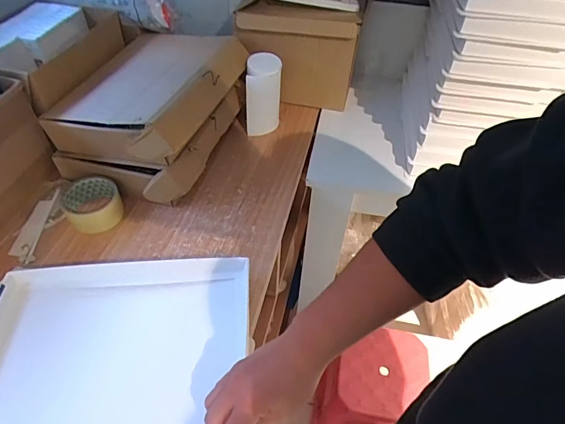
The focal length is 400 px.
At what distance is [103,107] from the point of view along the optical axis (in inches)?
24.74

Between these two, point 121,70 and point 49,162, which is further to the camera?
point 121,70

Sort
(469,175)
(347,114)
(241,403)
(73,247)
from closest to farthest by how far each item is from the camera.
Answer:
(469,175)
(241,403)
(73,247)
(347,114)

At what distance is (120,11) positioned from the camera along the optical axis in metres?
0.711

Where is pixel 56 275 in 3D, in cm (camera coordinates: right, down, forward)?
(-29.6, 8.3, 51.9)

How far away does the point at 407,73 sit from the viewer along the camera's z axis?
2.995 ft

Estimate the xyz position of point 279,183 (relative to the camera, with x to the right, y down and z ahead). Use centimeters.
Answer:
(-0.4, -5.0, 70.5)

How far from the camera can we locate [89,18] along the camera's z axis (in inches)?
28.83

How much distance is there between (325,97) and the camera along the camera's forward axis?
89.0 centimetres

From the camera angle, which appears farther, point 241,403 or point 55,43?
point 55,43

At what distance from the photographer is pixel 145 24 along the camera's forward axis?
0.754m

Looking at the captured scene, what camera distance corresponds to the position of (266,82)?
0.721m

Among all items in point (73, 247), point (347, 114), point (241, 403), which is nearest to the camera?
point (241, 403)

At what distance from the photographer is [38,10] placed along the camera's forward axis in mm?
709

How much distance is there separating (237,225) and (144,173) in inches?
6.52

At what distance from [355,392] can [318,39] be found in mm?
796

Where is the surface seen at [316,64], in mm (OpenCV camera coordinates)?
(69, -303, 813)

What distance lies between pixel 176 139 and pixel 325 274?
43.7cm

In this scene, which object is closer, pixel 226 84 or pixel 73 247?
pixel 73 247

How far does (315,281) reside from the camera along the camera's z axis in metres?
0.844

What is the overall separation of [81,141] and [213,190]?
0.707ft

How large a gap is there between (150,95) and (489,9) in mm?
510

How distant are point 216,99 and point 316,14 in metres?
0.277
